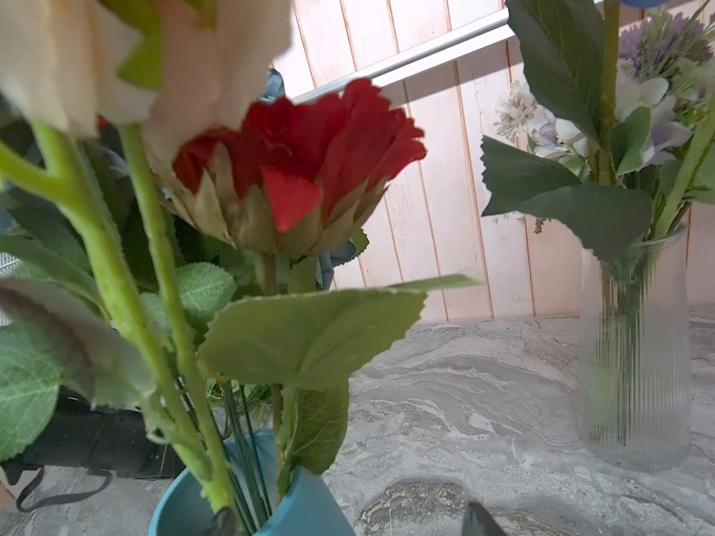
**quick one: does the vase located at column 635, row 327 move right or left to get to the broad leaf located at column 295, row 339?**
Left

**Does the red bloom lie within 40 mm of the gripper's fingertips in a direct line?**
No

**The red bloom is the goal; which way does the vase move relative to the camera: farther or closer?**
Closer

**If the goal is to close the gap to the broad leaf, should the gripper travel up or down in the image?**
Up

**Seen from the camera, does the vase have to move closer or farther to get over to the broad leaf?**
Closer

**If someone slid the vase over to the red bloom, would it travel up or down in the frame?**
Up

